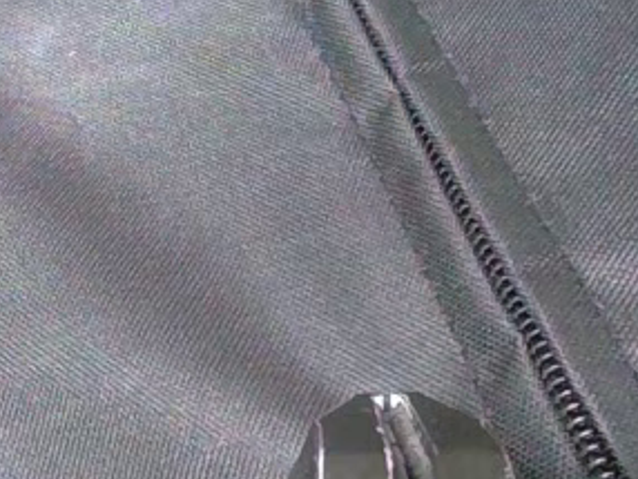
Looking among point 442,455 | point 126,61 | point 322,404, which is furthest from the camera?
point 126,61

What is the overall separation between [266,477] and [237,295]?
0.024 m

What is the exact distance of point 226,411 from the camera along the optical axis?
10.3 cm

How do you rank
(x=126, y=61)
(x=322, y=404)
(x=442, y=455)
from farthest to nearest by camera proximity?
(x=126, y=61) → (x=322, y=404) → (x=442, y=455)

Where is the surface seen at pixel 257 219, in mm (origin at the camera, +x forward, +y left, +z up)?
(115, 8, 2)

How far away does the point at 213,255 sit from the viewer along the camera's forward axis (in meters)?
0.114

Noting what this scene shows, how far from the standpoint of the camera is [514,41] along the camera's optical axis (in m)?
0.120

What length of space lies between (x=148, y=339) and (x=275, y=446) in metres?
0.023

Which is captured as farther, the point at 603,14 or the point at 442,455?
the point at 603,14

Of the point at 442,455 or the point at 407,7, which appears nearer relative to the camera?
the point at 442,455

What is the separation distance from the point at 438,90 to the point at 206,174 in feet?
0.106

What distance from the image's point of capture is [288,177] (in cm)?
11.7

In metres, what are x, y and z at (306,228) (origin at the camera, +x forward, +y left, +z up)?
(0.113, 0.002, 0.001)

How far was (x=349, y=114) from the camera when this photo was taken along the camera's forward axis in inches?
4.68

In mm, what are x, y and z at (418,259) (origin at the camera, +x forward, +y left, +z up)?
(105, -12, -3)

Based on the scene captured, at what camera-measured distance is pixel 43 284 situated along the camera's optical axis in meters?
0.116

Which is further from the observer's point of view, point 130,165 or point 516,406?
point 130,165

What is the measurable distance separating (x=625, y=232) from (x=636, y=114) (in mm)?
17

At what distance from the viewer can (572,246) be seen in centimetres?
10.0

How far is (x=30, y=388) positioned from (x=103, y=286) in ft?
0.053

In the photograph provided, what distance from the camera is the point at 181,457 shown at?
101 mm

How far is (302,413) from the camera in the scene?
100 mm

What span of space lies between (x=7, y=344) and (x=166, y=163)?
0.032 meters
